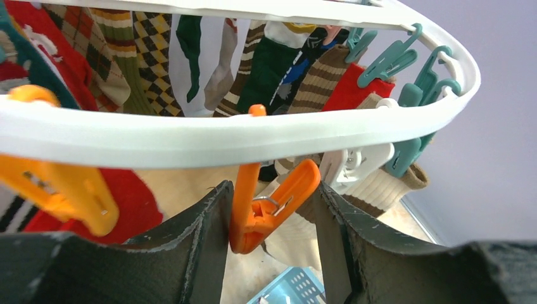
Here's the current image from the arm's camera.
What is the distance that the fingertips are from the orange clip at 259,223, in centimetres? No need to be exact. Answer in JSON.

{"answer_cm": 3}

How far should you strafe to line up with the teal clip at 396,55, in centimetres? No need to be exact. Answer in JSON. Use signs: + is right.

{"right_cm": 11}

The dark red sock at 347,96 is to the right of the end effector, true? Answer in JSON.

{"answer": true}

How much further along its pointing direction must the tool tip go to reach the level of the dark red sock at 347,96, in centimetres? No need to be exact. Answer in JSON.

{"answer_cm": 14}

